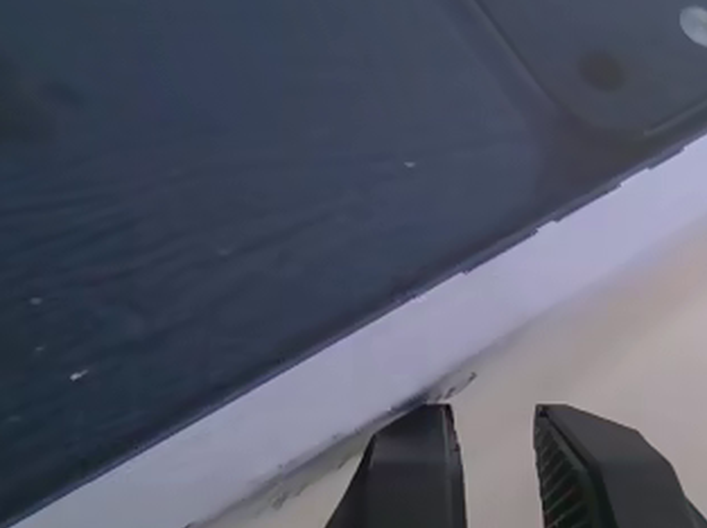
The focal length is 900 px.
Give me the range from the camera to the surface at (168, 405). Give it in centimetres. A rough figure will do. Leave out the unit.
8
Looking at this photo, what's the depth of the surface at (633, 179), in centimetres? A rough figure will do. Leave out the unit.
11
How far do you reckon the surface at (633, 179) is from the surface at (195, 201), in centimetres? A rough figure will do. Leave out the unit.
5
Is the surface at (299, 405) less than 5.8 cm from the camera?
no
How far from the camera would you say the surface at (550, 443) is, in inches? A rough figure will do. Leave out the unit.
3
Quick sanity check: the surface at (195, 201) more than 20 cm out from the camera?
no
